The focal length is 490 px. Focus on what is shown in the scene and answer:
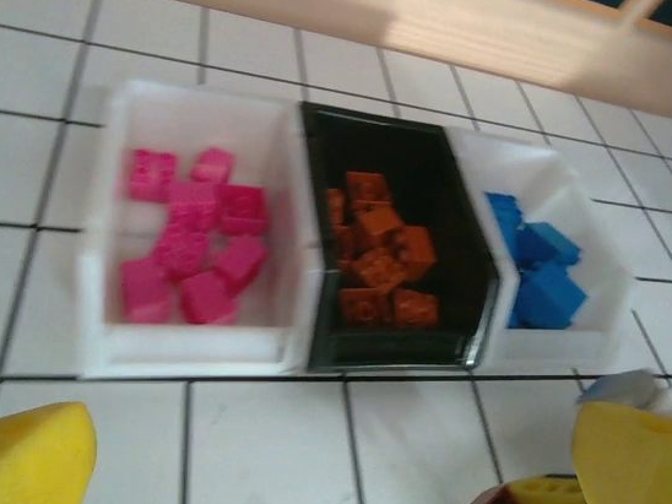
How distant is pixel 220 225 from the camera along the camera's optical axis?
0.339 metres

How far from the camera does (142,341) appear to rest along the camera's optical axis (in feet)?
0.818

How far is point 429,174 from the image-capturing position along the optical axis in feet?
1.248

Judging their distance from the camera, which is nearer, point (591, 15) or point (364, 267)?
point (364, 267)

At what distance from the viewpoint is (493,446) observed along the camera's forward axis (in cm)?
33.0

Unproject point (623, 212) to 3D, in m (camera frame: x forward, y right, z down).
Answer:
(0.545, 0.321, -0.044)

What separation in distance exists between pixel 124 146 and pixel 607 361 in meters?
0.371

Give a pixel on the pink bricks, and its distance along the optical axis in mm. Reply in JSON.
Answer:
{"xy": [193, 254], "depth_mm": 306}

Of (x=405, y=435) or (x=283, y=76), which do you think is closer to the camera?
(x=405, y=435)

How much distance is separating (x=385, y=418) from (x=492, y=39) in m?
0.486

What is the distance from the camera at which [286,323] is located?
0.939ft

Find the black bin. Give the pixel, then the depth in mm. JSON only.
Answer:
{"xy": [389, 348], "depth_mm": 300}

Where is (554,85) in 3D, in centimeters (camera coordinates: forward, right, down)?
(66.2, 29.8, -22.7)

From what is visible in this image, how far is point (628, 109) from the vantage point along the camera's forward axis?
70.2cm

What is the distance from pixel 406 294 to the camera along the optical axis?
13.60 inches

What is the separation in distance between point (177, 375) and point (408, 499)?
15.7 centimetres

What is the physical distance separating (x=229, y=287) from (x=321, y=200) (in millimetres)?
79

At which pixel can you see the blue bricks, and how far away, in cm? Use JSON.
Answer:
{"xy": [536, 278], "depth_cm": 34.8}

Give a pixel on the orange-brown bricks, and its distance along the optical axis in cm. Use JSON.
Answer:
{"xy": [379, 266], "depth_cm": 35.4}

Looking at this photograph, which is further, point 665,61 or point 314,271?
point 665,61

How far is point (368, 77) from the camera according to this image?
1.729ft
